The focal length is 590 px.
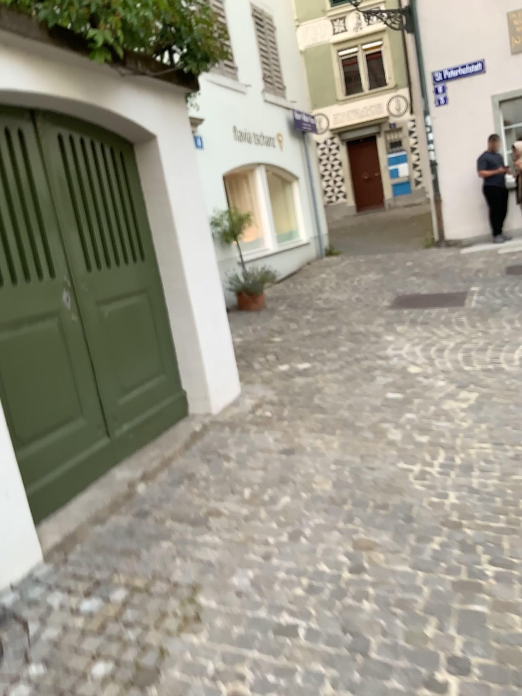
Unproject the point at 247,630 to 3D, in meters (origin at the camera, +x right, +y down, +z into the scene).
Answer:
(-0.05, 0.94, 1.93)

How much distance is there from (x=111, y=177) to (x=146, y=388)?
1.28 metres

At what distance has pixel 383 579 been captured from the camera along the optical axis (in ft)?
6.97

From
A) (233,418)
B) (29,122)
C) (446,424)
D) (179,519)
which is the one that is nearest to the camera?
(179,519)

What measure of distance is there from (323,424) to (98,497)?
4.59 feet

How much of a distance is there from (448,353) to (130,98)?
9.92ft

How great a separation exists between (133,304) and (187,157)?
1.07 meters

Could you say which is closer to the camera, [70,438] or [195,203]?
[70,438]

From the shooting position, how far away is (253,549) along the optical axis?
7.82ft

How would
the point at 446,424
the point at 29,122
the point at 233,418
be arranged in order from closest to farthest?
the point at 29,122 → the point at 446,424 → the point at 233,418

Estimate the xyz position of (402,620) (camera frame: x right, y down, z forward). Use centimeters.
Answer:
(46, 90, 192)

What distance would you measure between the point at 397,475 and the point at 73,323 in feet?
5.96

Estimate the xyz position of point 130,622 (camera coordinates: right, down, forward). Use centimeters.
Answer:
(-45, 95, 203)

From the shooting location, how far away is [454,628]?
1.86 m

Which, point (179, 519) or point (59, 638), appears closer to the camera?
point (59, 638)

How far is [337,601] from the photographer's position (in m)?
2.04

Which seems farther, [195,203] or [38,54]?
[195,203]

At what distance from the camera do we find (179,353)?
386 centimetres

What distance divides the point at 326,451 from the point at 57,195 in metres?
1.96

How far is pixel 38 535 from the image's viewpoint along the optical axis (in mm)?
2531

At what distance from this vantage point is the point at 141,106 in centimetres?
344

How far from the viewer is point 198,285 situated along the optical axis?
385 cm

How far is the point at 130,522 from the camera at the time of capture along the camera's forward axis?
2.67 m
